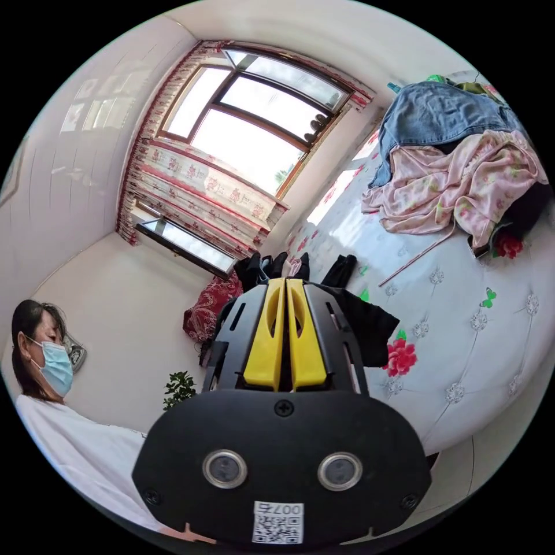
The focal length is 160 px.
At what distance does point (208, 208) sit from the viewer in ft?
5.796

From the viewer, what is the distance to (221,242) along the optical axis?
1.997m

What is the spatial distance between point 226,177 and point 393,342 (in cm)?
205.6

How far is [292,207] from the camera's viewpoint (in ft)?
5.865

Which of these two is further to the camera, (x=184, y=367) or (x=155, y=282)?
(x=155, y=282)

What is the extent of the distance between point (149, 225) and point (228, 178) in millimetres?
1228

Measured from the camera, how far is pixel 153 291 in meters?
1.741

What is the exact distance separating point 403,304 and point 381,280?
0.120 m

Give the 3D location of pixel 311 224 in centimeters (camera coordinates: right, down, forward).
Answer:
(30.6, -55.0, 143.9)

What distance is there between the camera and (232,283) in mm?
1963

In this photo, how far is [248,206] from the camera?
1775 mm

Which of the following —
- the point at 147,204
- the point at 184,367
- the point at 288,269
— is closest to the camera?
the point at 288,269

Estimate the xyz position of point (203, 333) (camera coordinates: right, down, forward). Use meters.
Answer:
(-0.776, 0.521, 1.525)

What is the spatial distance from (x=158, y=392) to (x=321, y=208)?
234.4 cm

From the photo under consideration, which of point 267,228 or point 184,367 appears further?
point 267,228

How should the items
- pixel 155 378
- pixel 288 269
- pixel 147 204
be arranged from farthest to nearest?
pixel 147 204
pixel 155 378
pixel 288 269

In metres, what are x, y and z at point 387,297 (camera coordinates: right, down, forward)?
(0.289, 0.039, 0.371)

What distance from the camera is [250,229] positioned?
192.1 cm

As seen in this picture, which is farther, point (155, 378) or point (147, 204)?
point (147, 204)

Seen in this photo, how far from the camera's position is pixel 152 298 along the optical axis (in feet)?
5.485

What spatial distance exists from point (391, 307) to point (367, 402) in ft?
1.296

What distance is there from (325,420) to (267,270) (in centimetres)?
82.7

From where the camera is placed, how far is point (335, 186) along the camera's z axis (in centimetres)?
134.9
